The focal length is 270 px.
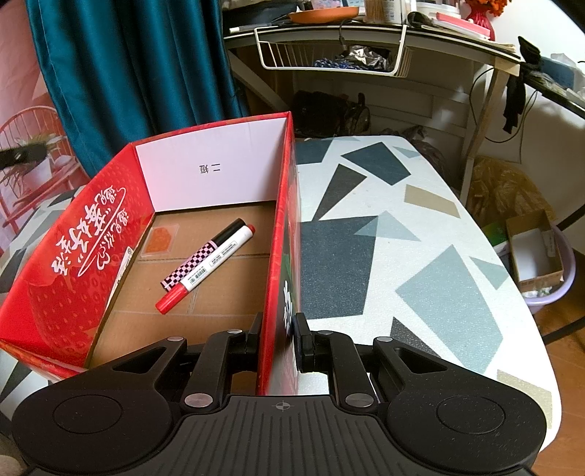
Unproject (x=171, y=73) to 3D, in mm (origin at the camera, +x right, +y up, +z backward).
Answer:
(-229, 377, -449)

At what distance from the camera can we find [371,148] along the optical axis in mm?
473

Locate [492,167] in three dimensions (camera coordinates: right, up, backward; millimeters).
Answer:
(789, 319, -756)

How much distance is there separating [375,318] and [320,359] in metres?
0.167

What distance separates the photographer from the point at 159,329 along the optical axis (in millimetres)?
249

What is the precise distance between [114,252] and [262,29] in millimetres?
587

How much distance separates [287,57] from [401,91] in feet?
1.899

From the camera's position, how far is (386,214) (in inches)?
13.25

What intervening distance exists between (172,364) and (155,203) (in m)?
0.347

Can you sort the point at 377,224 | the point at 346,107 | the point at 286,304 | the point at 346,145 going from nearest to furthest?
the point at 286,304 < the point at 377,224 < the point at 346,145 < the point at 346,107

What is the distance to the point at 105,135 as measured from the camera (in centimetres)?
49.7

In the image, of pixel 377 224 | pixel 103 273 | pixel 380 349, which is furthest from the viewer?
pixel 377 224

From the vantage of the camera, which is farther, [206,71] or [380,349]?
[206,71]

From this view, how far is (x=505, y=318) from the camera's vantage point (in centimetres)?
20.6

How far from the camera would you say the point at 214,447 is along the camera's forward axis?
0.136 feet

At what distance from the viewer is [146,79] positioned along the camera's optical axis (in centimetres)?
45.0

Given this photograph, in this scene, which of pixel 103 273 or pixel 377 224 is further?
pixel 377 224

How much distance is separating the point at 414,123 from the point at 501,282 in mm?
948

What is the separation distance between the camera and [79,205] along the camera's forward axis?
22.5 cm

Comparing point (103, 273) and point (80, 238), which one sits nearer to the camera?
point (80, 238)

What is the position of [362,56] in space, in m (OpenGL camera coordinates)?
(0.184, 0.445, -0.481)

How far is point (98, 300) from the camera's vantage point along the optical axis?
249mm

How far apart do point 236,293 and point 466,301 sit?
23.9 cm
